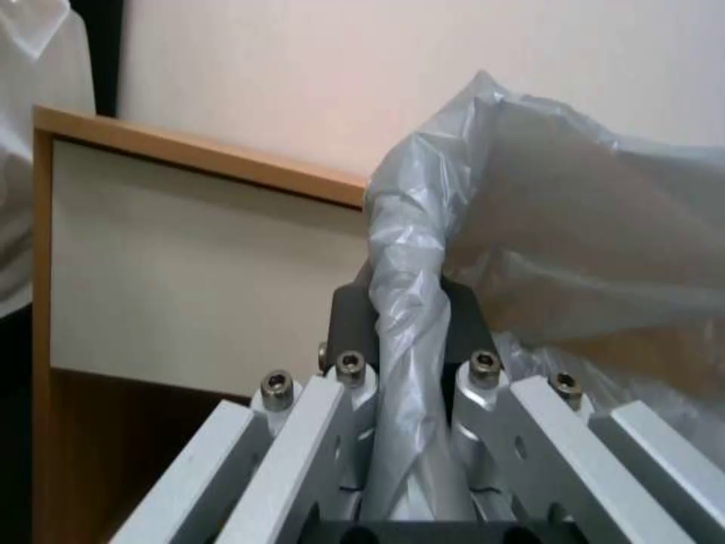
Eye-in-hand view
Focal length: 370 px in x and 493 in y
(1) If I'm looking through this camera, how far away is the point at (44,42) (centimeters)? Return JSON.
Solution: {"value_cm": 35.8}
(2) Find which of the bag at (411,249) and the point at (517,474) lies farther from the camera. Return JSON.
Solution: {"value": "bag at (411,249)"}
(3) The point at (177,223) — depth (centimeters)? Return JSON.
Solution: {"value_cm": 30.2}
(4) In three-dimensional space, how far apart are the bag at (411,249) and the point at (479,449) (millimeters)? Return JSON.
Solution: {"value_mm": 47}
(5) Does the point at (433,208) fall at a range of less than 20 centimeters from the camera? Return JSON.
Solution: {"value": true}
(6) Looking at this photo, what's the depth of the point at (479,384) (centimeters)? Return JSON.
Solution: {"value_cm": 9.6}
